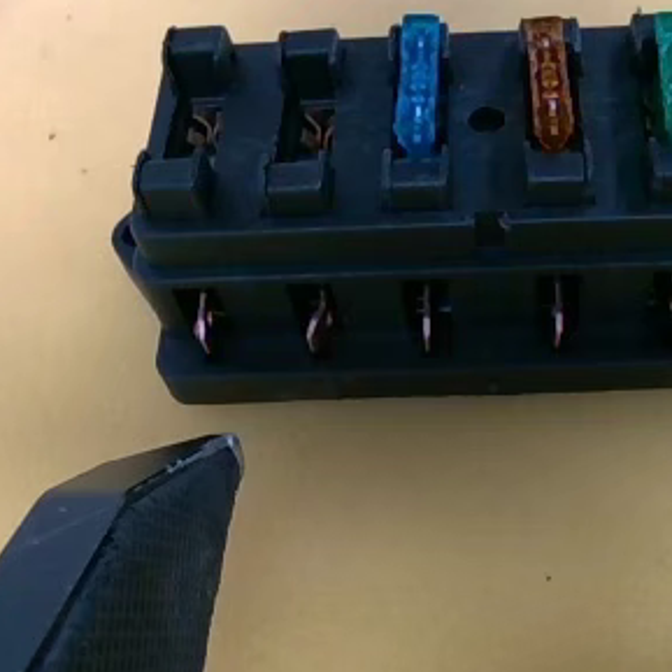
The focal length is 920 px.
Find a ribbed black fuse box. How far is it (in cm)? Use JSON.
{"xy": [552, 203], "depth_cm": 11.1}
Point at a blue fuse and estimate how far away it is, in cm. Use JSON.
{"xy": [417, 94], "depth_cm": 11.4}
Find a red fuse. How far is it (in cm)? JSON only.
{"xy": [552, 110], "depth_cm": 11.2}
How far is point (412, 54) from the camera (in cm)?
11.7
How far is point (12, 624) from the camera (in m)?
0.062
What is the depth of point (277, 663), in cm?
11.1
